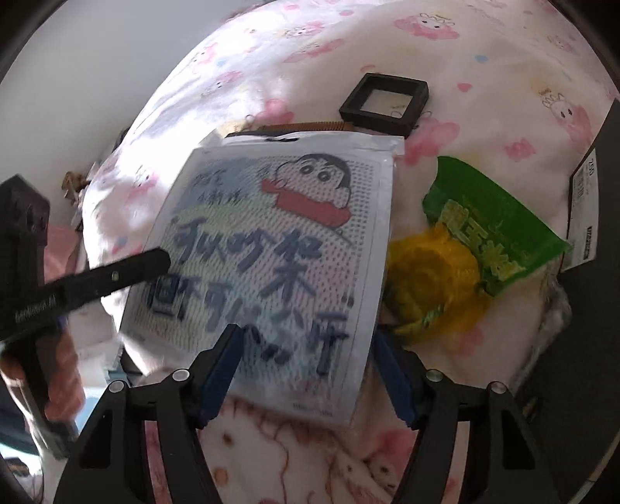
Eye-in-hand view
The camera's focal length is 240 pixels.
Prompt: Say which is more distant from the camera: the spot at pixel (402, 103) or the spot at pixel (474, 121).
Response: The spot at pixel (402, 103).

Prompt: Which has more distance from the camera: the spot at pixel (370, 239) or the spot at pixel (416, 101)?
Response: The spot at pixel (416, 101).

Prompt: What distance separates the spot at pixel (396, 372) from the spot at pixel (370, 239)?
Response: Roughly 0.06 m.

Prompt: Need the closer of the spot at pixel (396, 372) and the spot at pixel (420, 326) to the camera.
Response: The spot at pixel (396, 372).

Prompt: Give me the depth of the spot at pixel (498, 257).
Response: Roughly 0.09 m.

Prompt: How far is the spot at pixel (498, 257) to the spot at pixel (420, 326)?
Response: Roughly 0.06 m.

